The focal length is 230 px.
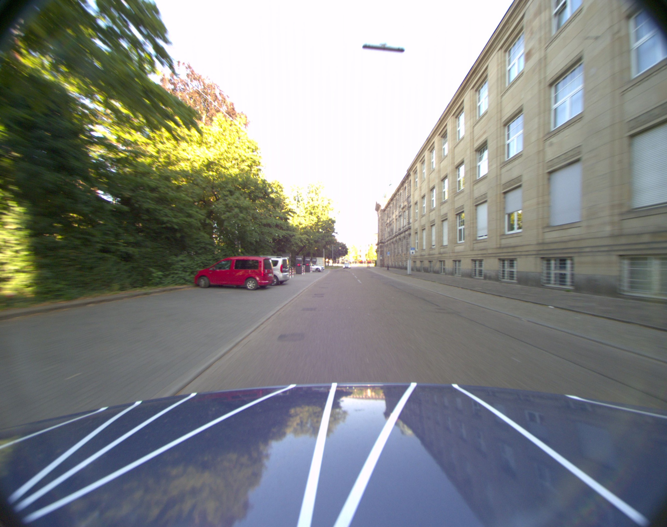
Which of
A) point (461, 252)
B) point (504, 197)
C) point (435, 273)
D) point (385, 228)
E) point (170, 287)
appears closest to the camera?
point (170, 287)

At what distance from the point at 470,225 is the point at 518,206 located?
4.71 meters

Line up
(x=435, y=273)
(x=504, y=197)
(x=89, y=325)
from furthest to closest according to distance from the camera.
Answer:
(x=435, y=273) → (x=504, y=197) → (x=89, y=325)

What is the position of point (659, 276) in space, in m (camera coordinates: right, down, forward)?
(10.24, 0.33, 7.40)

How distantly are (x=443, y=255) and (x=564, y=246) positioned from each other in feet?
44.1

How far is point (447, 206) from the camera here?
2309cm

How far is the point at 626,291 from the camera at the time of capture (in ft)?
26.9

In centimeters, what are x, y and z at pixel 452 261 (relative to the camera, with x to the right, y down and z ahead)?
(1079, -46, 2146)

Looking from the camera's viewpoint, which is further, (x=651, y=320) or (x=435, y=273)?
(x=435, y=273)

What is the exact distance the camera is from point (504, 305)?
29.3 feet

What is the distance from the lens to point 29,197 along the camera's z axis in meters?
6.48

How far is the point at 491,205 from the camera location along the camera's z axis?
51.6 ft

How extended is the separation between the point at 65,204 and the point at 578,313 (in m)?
15.5

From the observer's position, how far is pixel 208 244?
50.4ft

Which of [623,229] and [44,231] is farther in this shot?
[623,229]

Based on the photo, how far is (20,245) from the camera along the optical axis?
644cm

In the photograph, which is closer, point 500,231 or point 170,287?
point 170,287

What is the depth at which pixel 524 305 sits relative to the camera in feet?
28.8

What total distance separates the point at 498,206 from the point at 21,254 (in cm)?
2133

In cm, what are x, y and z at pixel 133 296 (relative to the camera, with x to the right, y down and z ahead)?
(-816, 124, 951)

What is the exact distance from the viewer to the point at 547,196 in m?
11.5

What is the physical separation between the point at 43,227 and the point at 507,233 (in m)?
20.9

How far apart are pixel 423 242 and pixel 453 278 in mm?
12226
